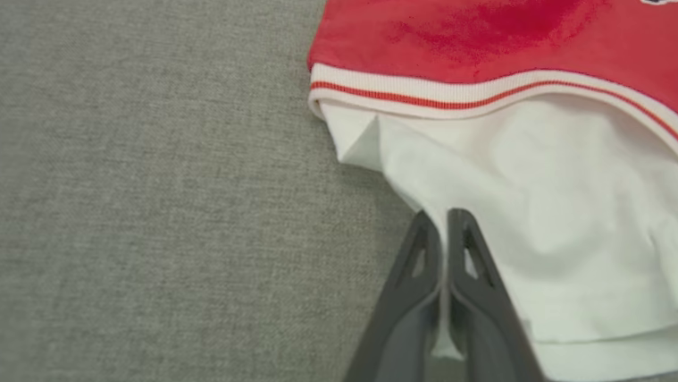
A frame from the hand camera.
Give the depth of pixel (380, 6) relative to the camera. Its depth is about 6.8 in.
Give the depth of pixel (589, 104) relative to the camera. Its depth is about 5.7 in.
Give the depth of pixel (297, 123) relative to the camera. Its depth is about 6.3 in.
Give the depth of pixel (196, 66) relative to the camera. Its depth is about 6.9 in.
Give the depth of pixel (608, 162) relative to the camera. Its depth is about 5.3 in.
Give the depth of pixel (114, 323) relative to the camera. Its depth is about 4.8 in.
